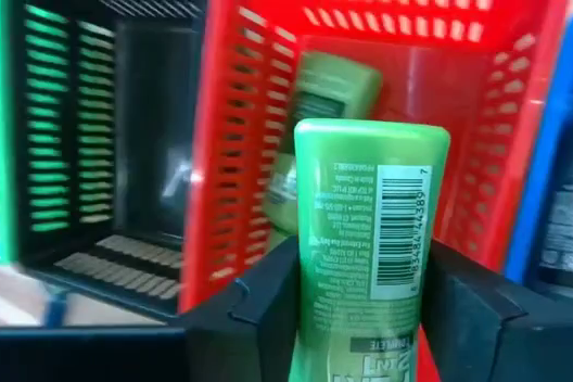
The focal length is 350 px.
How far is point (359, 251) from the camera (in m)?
0.076
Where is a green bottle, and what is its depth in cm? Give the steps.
Location: (363, 244)
Endpoints: (299, 253), (427, 256)
Span in pixels = sqrt((427 - 299)^2 + (256 - 253)^2) = 128 px
Real span: about 3.0 cm
Distance = focal length * real span / span in pixels = 350 * 3.0 / 128 = 8.2 cm
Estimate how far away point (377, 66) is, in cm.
16.7
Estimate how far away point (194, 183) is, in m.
0.144
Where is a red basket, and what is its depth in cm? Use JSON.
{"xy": [505, 129], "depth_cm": 11.5}
